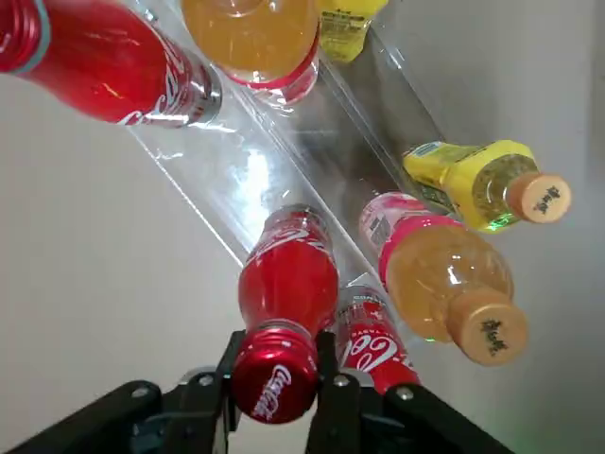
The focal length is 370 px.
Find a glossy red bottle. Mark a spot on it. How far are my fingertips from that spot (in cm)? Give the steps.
Where the fingertips would meet: at (284, 351), depth ≈ 15.6 cm
Glossy red bottle: at (288, 279), depth ≈ 16.1 cm
Forward = object depth - fingertip depth = 16.1 - 15.6 = 0.5 cm
Right of the fingertips ≈ 0.2 cm
Down from the fingertips ≈ -3.0 cm
Total distance = sqrt(forward^2 + right^2 + down^2) = sqrt(0.5^2 + 0.2^2 + (-3.0)^2) = 3.0 cm
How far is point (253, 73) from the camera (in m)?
0.18
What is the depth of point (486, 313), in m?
0.15
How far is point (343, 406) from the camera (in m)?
0.10
